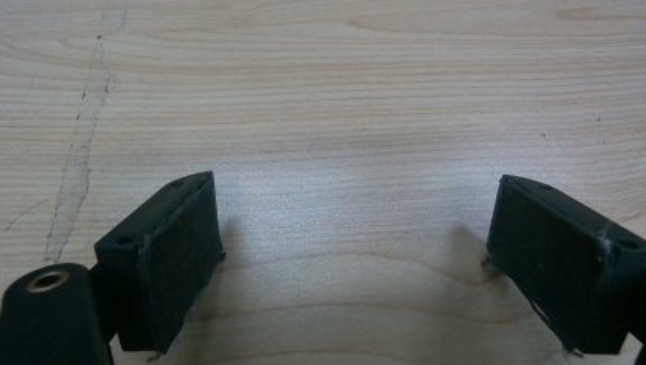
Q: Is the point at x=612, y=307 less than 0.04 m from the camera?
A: Nope.
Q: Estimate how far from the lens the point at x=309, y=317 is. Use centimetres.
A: Close to 12.2 cm.
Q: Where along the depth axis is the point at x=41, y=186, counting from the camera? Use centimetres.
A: Estimated at 13.8 cm.
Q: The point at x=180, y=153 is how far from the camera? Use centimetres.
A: Depth: 14.5 cm.
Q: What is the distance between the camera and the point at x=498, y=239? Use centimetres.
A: Maybe 10.4 cm.
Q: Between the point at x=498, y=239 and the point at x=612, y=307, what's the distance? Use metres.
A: approx 0.036 m
